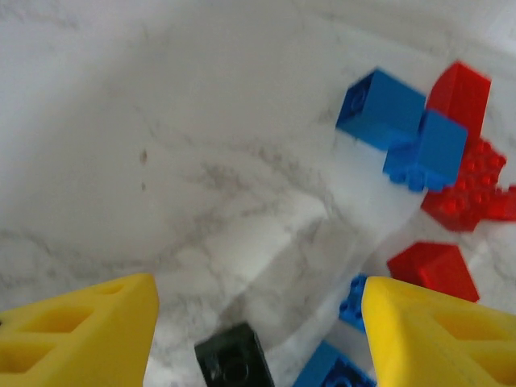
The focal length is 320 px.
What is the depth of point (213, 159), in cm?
18.5
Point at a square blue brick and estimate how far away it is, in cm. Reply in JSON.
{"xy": [328, 368], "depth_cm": 17.0}
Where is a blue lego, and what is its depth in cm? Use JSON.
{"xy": [382, 109], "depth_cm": 18.3}
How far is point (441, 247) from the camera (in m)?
0.20
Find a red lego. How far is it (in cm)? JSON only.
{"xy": [459, 94], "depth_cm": 21.3}
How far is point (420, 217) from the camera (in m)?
0.22
